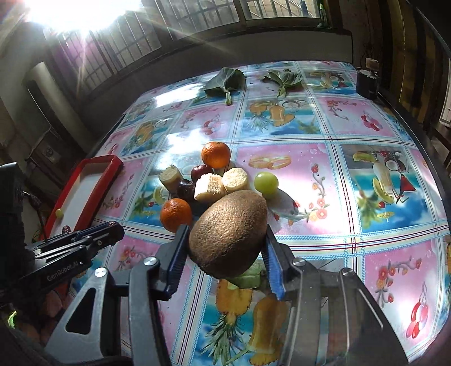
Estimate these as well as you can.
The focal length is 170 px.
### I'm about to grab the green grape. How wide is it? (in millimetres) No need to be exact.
26 mm

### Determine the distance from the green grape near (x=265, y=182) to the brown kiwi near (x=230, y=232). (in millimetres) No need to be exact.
94 mm

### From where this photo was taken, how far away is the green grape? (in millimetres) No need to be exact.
173 mm

